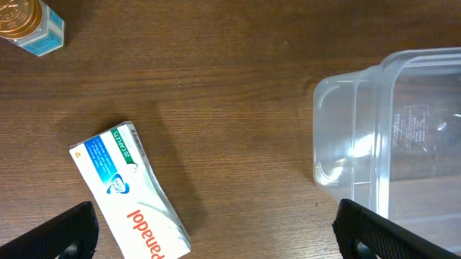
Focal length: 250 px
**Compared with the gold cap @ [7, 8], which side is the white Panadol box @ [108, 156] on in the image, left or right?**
right

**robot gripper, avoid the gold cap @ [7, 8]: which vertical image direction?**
down

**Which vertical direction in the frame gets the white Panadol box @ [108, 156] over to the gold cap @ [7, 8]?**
up

